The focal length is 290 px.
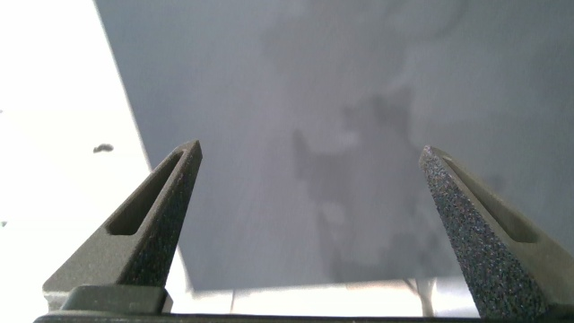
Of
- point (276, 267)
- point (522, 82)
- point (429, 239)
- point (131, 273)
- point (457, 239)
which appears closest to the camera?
point (131, 273)

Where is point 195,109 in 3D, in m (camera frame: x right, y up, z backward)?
(-0.101, 0.056, -0.320)

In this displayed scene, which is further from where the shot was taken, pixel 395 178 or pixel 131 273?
pixel 395 178

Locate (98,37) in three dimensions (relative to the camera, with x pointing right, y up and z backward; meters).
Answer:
(-0.217, 0.143, -0.332)

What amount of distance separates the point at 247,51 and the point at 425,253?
0.268 meters

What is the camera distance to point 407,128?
26.7cm

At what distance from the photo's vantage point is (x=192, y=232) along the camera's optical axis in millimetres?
358

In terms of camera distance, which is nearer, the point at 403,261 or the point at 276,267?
the point at 403,261

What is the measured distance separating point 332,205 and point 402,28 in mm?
177

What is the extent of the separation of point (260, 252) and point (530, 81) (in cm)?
30.4

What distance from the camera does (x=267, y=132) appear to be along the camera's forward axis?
304 millimetres

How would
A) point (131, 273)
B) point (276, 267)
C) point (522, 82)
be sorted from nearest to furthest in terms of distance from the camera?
point (131, 273) → point (522, 82) → point (276, 267)

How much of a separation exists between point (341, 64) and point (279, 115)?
3.04 inches

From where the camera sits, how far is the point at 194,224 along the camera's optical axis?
0.355 meters

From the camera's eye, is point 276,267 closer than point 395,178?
No

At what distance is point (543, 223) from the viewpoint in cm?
25.4

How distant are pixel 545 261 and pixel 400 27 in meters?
0.230

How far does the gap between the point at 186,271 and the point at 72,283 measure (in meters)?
0.342

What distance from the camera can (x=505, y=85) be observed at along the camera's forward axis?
23.9 cm

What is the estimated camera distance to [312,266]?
0.325 m

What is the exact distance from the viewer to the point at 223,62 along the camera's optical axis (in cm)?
29.9

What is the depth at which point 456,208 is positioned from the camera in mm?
98

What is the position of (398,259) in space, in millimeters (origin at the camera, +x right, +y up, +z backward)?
(115, -101, -297)
